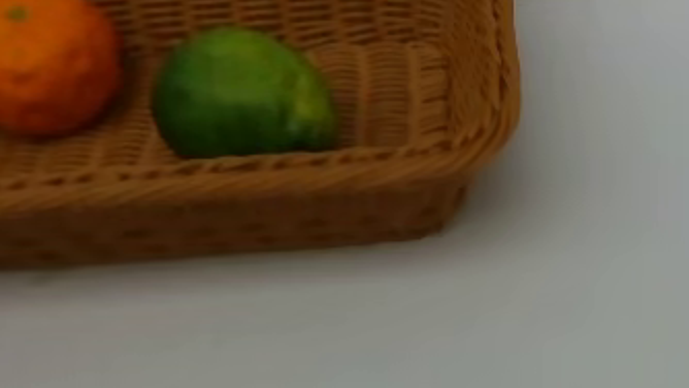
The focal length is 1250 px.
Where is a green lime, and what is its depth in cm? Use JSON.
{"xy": [238, 91], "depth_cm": 54.7}
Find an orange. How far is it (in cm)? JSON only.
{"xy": [36, 52], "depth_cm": 57.8}
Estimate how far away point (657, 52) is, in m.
0.661
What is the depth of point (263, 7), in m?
0.660
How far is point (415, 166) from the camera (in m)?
0.508
